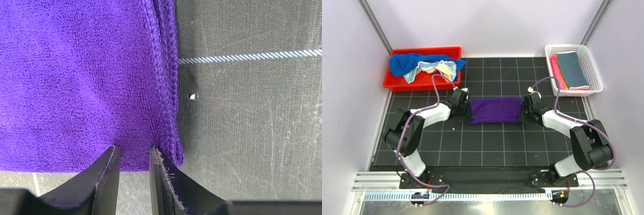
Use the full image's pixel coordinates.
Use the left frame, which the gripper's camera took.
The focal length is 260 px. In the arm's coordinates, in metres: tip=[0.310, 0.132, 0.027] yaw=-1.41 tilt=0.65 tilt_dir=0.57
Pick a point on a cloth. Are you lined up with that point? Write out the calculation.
Cloth: pixel (37, 62)
Spot straight below the gripper: (134, 151)
Offset right in the picture ≈ -0.057 m
Offset up in the picture ≈ 0.050 m
Picture right, in the arm's axes = (cos(yaw), sin(yaw)) = (cos(-1.41), sin(-1.41)) = (0.160, -0.987)
Picture up, in the arm's axes = (-sin(yaw), cos(yaw)) = (0.987, 0.160)
Move = offset right × picture right + offset up × picture up = -0.057 × (0.160, -0.987) + 0.050 × (0.987, 0.160) = (0.040, 0.064) m
Goal = tip + move = (0.310, 0.132) + (0.040, 0.064) = (0.350, 0.196) m
Length of the move = √(0.040² + 0.064²) = 0.075 m
Lined up (within 0.02 m)? 0.075 ≥ 0.02, so no
